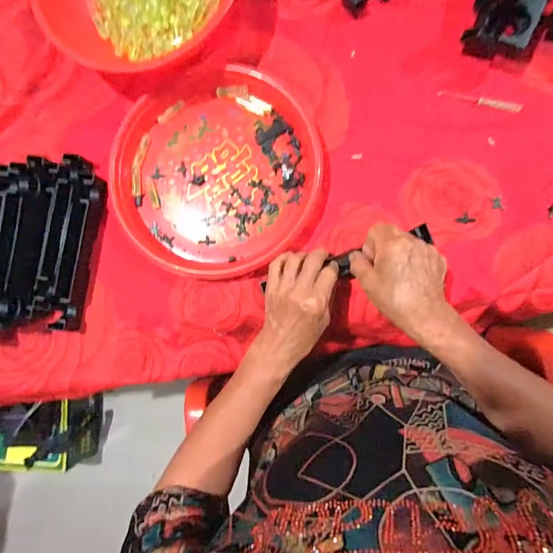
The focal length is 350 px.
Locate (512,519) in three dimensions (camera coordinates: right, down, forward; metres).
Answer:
(0.138, 0.142, 0.207)

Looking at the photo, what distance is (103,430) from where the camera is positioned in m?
1.013

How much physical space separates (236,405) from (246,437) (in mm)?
34

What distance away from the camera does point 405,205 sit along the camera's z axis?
1.358 ft

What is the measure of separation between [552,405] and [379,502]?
7.67 inches

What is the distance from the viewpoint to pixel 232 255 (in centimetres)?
43.7

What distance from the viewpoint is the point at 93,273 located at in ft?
1.472

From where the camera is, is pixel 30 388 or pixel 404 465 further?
pixel 30 388

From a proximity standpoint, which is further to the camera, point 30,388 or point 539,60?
point 30,388

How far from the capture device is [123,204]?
436 mm

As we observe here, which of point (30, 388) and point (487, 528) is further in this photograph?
point (30, 388)

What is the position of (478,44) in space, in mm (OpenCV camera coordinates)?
(235, -269, 411)

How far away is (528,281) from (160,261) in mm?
428

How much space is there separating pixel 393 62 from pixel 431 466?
0.435 meters

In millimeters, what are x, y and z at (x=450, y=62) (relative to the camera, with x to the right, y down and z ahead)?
(207, -255, 422)

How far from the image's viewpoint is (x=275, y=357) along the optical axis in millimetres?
368

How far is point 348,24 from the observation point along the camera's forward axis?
17.45 inches

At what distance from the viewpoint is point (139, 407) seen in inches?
40.55

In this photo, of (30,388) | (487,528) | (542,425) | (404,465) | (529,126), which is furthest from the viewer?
(30,388)

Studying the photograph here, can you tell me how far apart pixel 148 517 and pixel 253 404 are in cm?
13.4

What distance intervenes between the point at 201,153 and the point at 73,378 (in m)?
0.327

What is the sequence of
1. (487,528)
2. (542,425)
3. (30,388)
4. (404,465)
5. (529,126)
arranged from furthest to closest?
(30,388) > (529,126) > (542,425) > (404,465) > (487,528)

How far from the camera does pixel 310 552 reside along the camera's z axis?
0.203 metres
